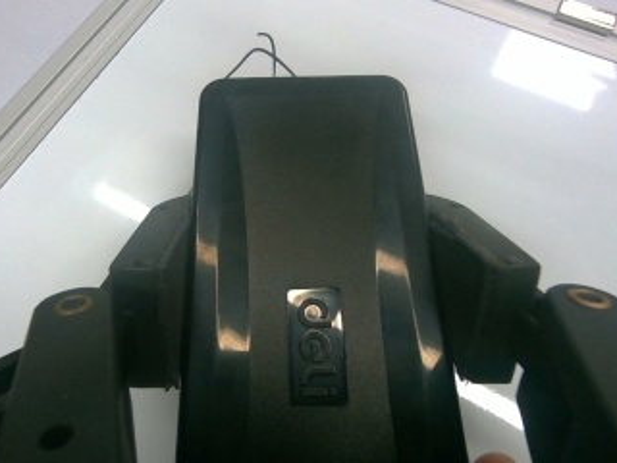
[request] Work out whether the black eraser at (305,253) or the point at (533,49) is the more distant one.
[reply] The point at (533,49).
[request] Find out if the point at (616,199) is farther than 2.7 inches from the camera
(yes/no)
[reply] Yes.
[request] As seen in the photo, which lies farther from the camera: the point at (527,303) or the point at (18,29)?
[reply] The point at (18,29).
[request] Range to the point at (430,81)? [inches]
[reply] ~5.5 inches.
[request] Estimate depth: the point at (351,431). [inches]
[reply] ~2.7 inches.
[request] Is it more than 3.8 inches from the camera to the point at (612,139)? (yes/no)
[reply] Yes.
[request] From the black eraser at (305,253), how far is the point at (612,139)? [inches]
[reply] ~4.6 inches.
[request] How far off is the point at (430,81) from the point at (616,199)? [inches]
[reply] ~2.5 inches.
